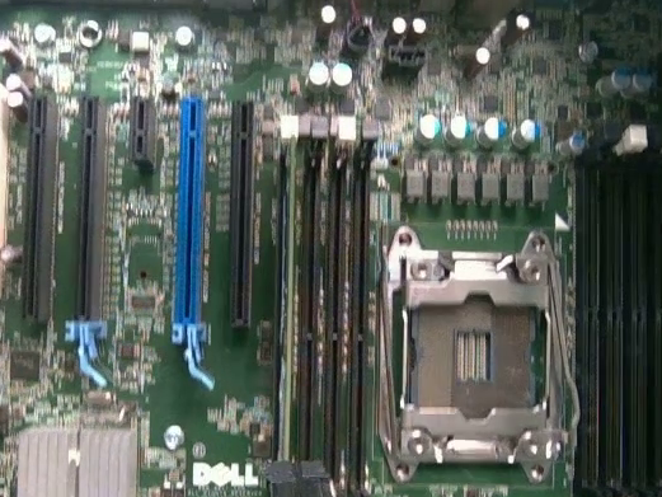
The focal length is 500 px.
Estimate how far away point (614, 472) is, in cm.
20.3
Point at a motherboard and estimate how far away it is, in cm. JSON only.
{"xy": [222, 245], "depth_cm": 20.7}
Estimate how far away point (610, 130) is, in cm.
19.4
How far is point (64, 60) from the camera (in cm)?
20.8
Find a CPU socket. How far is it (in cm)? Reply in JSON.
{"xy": [473, 370], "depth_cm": 20.4}
